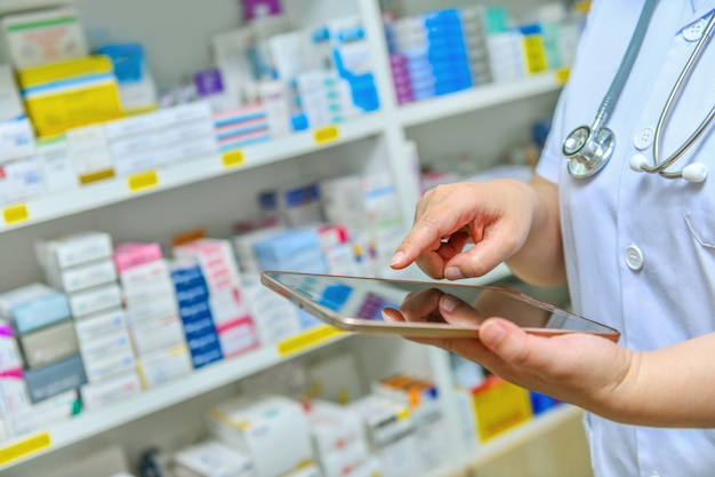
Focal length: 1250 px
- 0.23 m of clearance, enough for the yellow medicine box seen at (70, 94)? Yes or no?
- yes
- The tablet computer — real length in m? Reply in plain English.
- A ruler laid along the tablet computer would read about 0.27 m.
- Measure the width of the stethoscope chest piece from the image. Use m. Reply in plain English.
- The real width of the stethoscope chest piece is roughly 0.05 m.
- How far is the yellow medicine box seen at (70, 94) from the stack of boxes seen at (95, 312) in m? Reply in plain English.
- The distance separating the yellow medicine box seen at (70, 94) and the stack of boxes seen at (95, 312) is roughly 0.25 m.
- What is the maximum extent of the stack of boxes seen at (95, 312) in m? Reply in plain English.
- Based on the photo, the length of the stack of boxes seen at (95, 312) is estimated at 0.19 m.
